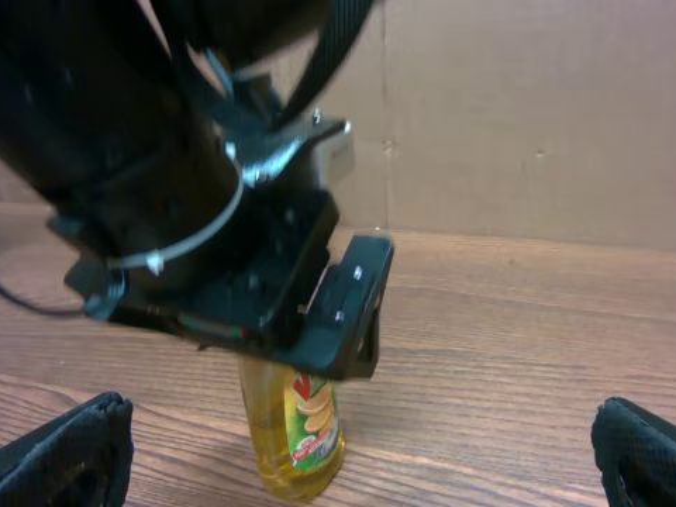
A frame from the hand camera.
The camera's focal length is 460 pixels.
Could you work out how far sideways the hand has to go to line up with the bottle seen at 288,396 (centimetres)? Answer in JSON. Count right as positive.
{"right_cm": -4.8}
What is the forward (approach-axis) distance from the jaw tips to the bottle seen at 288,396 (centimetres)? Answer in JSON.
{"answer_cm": 11.8}
